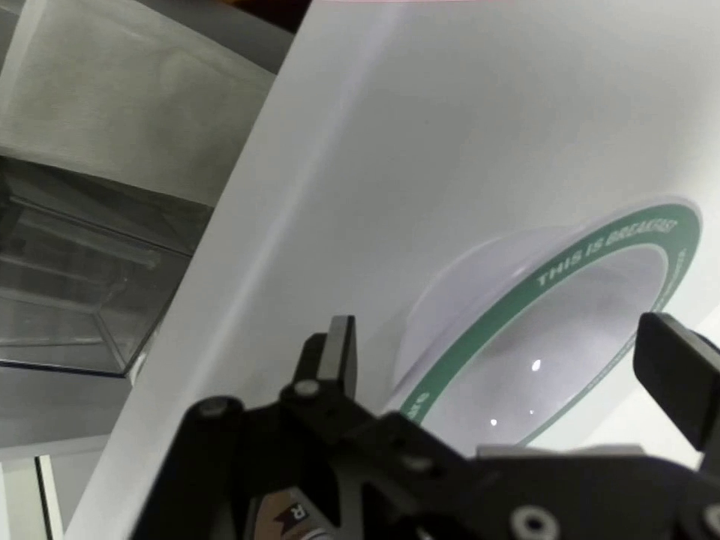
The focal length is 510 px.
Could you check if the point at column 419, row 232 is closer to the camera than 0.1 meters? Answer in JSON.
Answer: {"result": false}
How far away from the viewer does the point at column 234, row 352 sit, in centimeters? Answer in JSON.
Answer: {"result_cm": 16.7}
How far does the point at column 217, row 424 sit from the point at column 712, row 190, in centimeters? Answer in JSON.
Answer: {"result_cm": 32.2}
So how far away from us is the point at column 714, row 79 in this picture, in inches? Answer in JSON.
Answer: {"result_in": 8.3}
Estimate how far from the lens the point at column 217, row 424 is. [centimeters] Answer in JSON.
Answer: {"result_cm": 10.4}
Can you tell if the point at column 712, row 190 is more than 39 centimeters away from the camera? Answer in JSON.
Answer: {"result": false}
